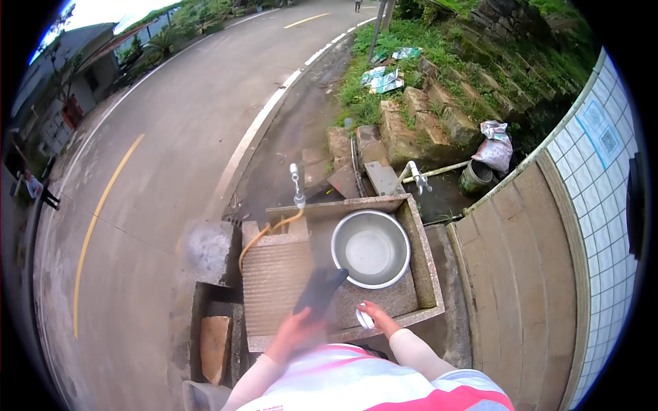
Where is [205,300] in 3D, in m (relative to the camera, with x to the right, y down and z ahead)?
(-0.461, 0.383, 0.692)

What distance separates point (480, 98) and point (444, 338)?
7.980 feet

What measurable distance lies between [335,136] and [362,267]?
1813mm

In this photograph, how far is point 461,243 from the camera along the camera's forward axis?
1390mm

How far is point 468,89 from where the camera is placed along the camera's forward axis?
5.708 ft

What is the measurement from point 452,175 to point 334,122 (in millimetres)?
1614

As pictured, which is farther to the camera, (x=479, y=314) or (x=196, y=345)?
(x=479, y=314)

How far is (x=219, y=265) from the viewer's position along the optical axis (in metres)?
0.70

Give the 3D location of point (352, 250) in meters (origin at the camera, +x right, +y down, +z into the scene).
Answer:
(0.152, 0.218, 0.989)

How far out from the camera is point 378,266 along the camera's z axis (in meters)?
0.96

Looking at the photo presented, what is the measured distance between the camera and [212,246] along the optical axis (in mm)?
729

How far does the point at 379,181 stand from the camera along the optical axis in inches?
76.71

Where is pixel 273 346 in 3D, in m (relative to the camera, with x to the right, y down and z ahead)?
(-0.113, 0.339, 0.414)

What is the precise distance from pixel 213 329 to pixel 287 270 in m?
0.39

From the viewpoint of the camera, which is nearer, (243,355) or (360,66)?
(243,355)

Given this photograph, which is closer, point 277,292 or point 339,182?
point 277,292

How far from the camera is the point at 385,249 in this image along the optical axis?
38.43 inches

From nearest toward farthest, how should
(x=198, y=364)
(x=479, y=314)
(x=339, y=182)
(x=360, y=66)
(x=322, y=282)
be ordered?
(x=198, y=364), (x=322, y=282), (x=479, y=314), (x=339, y=182), (x=360, y=66)

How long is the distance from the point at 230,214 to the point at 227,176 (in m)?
0.47

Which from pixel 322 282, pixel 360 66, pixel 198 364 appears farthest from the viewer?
pixel 360 66

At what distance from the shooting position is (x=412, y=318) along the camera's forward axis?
705 mm

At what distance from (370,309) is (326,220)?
0.50m

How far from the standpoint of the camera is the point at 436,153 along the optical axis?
6.177 ft
